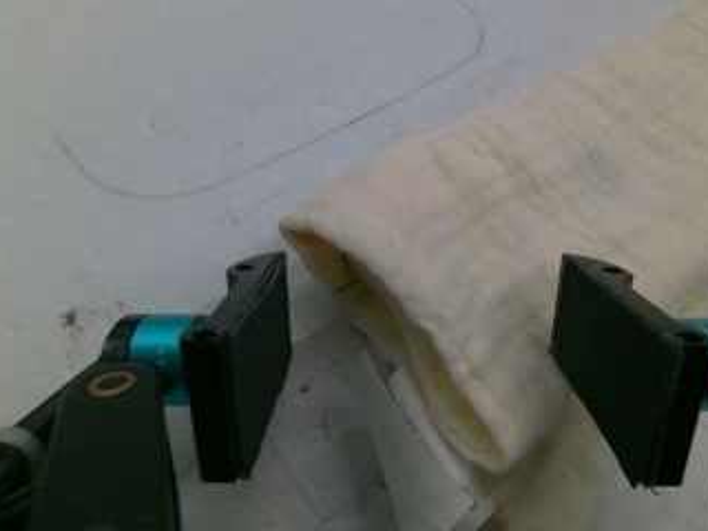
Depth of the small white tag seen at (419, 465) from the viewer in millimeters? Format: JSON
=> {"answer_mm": 81}
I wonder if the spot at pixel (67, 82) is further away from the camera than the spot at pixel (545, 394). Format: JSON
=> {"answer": true}
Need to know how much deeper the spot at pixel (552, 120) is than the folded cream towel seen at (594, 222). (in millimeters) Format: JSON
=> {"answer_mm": 25}
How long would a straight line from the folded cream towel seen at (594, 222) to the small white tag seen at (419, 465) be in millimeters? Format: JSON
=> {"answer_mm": 63}
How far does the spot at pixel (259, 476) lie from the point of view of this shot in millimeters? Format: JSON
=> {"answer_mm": 97}
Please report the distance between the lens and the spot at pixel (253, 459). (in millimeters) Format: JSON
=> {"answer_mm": 69}
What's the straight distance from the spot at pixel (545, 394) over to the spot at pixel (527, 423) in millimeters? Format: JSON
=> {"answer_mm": 7}
